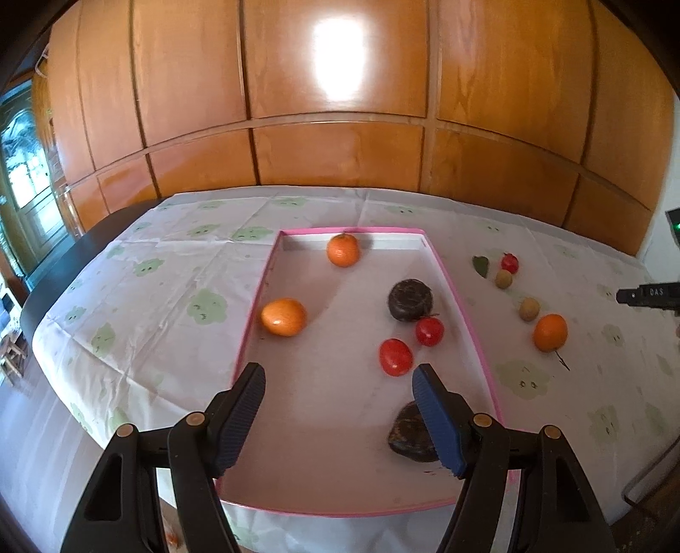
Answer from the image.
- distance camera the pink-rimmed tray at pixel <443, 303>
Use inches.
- The depth is 10 inches.
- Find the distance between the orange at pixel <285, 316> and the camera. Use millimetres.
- I'd say 218 millimetres.
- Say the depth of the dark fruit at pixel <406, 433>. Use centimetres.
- Maybe 15 centimetres.
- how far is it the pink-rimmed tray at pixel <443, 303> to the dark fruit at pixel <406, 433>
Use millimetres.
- roughly 152 millimetres
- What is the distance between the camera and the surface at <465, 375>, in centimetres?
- The surface at <465, 375> sits about 20 centimetres away.
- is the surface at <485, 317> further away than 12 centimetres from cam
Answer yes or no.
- Yes.
